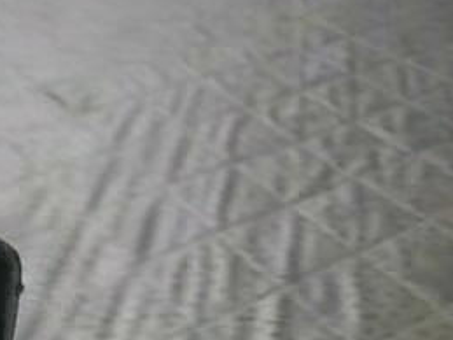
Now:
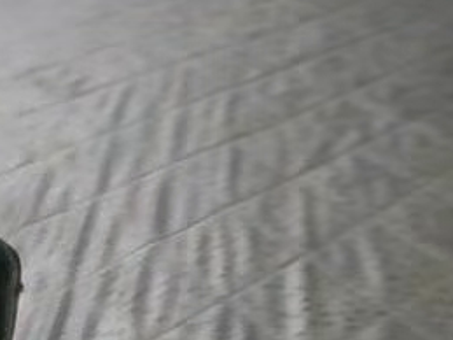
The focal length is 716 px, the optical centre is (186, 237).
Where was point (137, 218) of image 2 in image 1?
[120, 240]
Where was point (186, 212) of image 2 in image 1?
[170, 236]
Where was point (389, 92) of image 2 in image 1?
[404, 119]
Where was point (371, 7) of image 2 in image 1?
[401, 30]
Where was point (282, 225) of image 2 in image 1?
[266, 254]
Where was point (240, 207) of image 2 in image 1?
[227, 233]
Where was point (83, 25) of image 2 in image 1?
[105, 40]
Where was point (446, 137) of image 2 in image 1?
out of view
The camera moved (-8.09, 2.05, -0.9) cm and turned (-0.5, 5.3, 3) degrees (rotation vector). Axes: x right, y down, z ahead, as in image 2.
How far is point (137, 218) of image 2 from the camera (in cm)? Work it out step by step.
In image 1: (120, 240)
Lens distortion: small
Corrected for the turn = (120, 240) rotated by (0.5, -5.3, -3) degrees = (53, 239)
Disparity in x = 53 − 137 = -84 px
Pixels from centre = 53 − 186 = -133 px
Depth = (focal length × move right − pixels from centre × move ahead) ÷ disparity = (716 × (-8.09) − (-133) × (-0.9)) ÷ (-84) = (-5792.44 − 119.7) ÷ (-84) = -5912.14 ÷ (-84) = 70.4 cm
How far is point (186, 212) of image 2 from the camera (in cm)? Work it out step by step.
In image 1: (170, 236)
Lens distortion: small
Corrected for the turn = (170, 236) rotated by (0.5, -5.3, -3) degrees = (103, 232)
Disparity in x = 103 − 186 = -83 px
Pixels from centre = 103 − 186 = -83 px
Depth = (focal length × move right − pixels from centre × move ahead) ÷ disparity = (716 × (-8.09) − (-83) × (-0.9)) ÷ (-83) = (-5792.44 − 74.7) ÷ (-83) = -5867.14 ÷ (-83) = 70.7 cm
